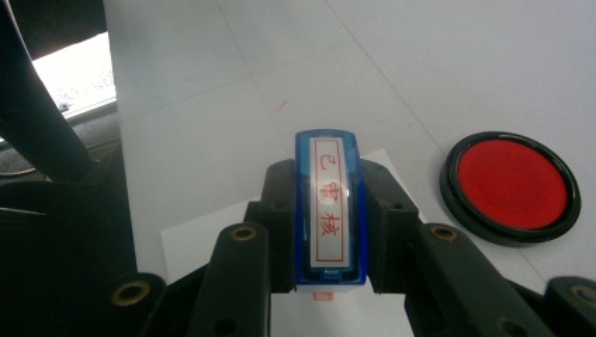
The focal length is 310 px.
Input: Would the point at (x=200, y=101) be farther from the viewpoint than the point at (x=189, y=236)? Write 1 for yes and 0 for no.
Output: 1
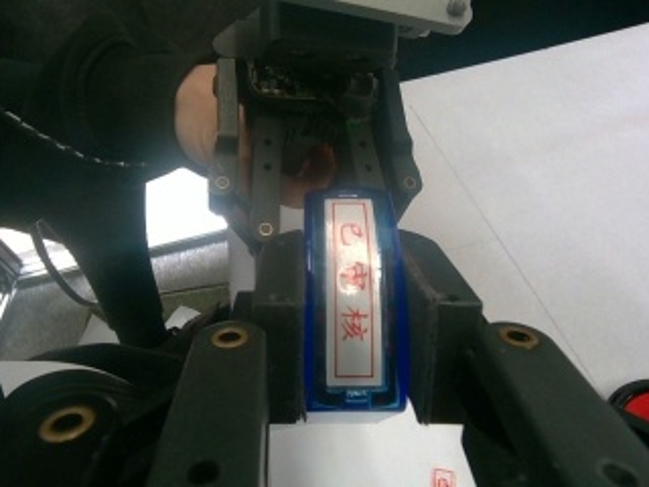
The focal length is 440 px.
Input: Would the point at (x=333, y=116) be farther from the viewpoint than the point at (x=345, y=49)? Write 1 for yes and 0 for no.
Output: 1
